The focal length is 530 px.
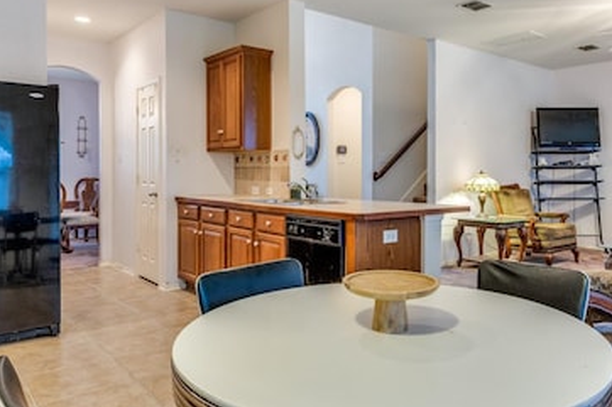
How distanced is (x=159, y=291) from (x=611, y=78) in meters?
6.43

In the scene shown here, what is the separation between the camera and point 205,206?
4.78 metres

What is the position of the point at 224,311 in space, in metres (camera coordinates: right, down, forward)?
(-0.22, 0.30, 1.56)

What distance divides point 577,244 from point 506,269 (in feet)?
18.3

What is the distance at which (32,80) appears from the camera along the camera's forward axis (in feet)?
14.4

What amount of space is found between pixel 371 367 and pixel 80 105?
9.62 meters

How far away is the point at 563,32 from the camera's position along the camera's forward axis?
541cm

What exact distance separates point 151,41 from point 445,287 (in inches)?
181

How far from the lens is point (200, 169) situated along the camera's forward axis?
541 cm

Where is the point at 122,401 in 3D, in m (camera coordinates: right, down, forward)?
(-0.89, 0.98, 2.83)

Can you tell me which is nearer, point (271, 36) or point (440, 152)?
point (271, 36)

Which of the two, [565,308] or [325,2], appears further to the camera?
[325,2]

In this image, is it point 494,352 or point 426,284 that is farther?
point 426,284

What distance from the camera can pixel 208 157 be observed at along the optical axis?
5.45 m

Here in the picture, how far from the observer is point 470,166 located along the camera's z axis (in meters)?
6.58

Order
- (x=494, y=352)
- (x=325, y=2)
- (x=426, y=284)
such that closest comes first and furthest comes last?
1. (x=494, y=352)
2. (x=426, y=284)
3. (x=325, y=2)

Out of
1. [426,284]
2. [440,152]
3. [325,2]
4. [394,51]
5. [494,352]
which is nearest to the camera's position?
[494,352]

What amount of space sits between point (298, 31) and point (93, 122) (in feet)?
20.5

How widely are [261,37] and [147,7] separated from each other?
42.1 inches

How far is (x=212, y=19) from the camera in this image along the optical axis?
5.38m

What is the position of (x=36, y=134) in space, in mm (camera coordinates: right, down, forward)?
(-1781, -476, 3777)

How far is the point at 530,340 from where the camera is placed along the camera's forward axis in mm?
1216

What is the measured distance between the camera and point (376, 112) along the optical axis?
7823 millimetres
